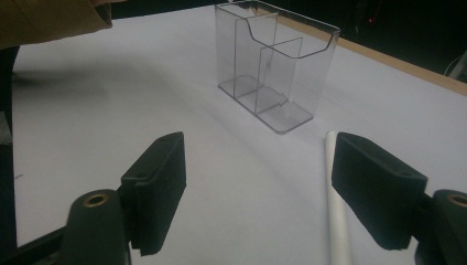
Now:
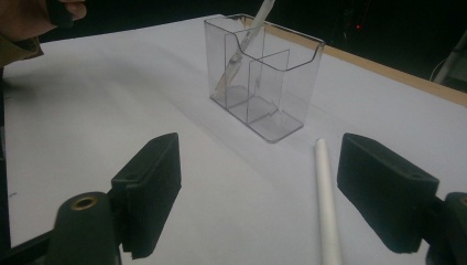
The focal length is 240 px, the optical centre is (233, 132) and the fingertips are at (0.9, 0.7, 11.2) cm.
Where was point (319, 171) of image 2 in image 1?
[329, 164]
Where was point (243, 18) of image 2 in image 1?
[255, 6]
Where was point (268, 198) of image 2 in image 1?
[275, 190]
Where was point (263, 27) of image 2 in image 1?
[276, 13]
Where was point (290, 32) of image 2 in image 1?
[303, 20]
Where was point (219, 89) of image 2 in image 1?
[228, 78]
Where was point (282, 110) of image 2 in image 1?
[292, 102]
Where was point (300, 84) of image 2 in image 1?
[312, 73]
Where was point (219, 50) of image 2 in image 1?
[229, 36]
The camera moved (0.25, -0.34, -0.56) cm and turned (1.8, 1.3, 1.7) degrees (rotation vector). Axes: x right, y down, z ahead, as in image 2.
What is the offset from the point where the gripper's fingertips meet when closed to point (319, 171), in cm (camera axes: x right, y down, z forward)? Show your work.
Same point in image 1: (329, 164)
Lens distortion: small
With the camera's turn undone = (329, 164) rotated by (-1.8, -1.3, -1.7) degrees = (324, 169)
Disparity in x = 324 - 319 = 5 px, too small to triangulate
Depth by eye ≈ 22.5 cm
Right of the camera = (x - centre x) · depth / focal length = (319 - 233) · 22.5 / 240 = 8.1 cm
Down from the camera = (y - centre y) · depth / focal length = (171 - 132) · 22.5 / 240 = 3.7 cm
Offset = (right, down, depth) - fingertips = (8.1, 3.7, 22.5) - (0.9, 0.7, 11.2) = (7.2, 3.0, 11.3) cm
Between the fingers? no
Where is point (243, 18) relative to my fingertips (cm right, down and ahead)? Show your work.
Same point in image 1: (255, 6)
Lens distortion: small
With the camera's turn undone = (255, 6) rotated by (-1.8, -1.3, -1.7) degrees = (246, 15)
Disparity in x = 246 - 243 = 3 px, too small to triangulate
Depth by eye ≈ 29.9 cm
Right of the camera = (x - centre x) · depth / focal length = (243 - 233) · 29.9 / 240 = 1.2 cm
Down from the camera = (y - centre y) · depth / focal length = (18 - 132) · 29.9 / 240 = -14.2 cm
Offset = (right, down, depth) - fingertips = (1.2, -14.2, 29.9) - (0.9, 0.7, 11.2) = (0.3, -14.9, 18.7) cm
Between the fingers? no
